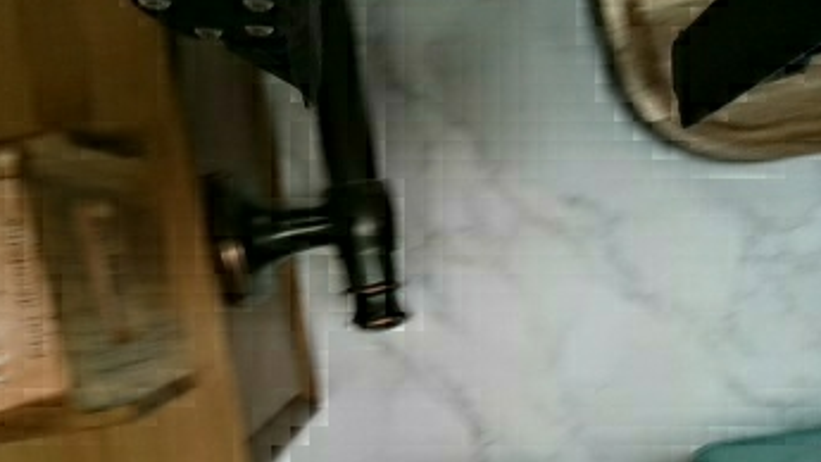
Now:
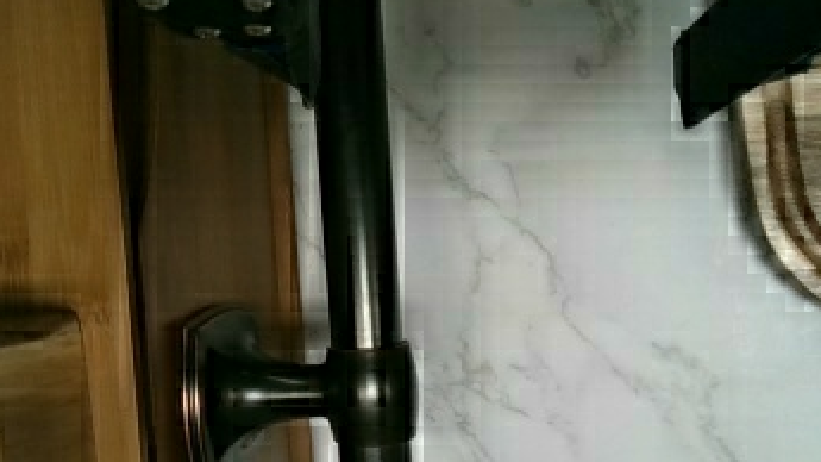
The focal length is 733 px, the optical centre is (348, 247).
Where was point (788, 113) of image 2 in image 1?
[641, 5]
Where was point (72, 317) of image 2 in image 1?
[143, 151]
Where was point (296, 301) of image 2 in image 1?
[280, 197]
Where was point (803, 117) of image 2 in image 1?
[651, 7]
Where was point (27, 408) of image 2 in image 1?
[128, 200]
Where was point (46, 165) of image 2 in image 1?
[112, 41]
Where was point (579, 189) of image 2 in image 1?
[497, 83]
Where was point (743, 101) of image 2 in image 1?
out of view
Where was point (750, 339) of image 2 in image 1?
[634, 182]
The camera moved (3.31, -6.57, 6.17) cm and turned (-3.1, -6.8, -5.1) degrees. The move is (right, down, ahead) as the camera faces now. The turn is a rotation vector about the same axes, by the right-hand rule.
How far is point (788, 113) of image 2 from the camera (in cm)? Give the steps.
Match in image 1: (641, 5)
Lens distortion: small
With the camera's turn undone = (641, 5) rotated by (3.1, 6.8, 5.1) degrees = (779, -22)
Disparity in y = -22 - 113 = -135 px
Pixels from centre = -22 - 247 = -269 px
Depth = (focal length · move down - pixels from centre · move ahead) / disparity = (733 · (-6.57) - (-269) · 6.17) / (-135) = (-4815.81 - (-1659.73)) / (-135) = -3156.08 / (-135) = 23.4 cm
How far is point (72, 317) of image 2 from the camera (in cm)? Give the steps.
Match in image 1: (143, 151)
Lens distortion: small
With the camera's turn undone = (143, 151) rotated by (3.1, 6.8, 5.1) degrees = (244, 99)
Disparity in y = 99 - 317 = -218 px
Pixels from centre = 99 - 247 = -148 px
Depth = (focal length · move down - pixels from centre · move ahead) / disparity = (733 · (-6.57) - (-148) · 6.17) / (-218) = (-4815.81 - (-913.16)) / (-218) = -3902.65 / (-218) = 17.9 cm
